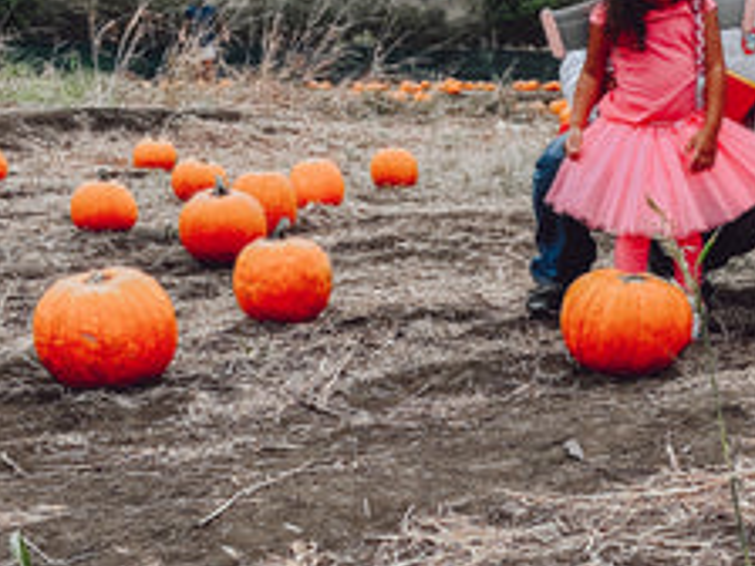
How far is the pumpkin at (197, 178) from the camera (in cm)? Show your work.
Edge pixels: (170, 179), (225, 179)
Actual size ≈ 36.6 cm
Size in the image = 225 - 170 = 55 px
Focal length ≈ 1040 px
Distance = focal length × actual size / size in the image = 1040 × 36.6 / 55 = 692.1 cm
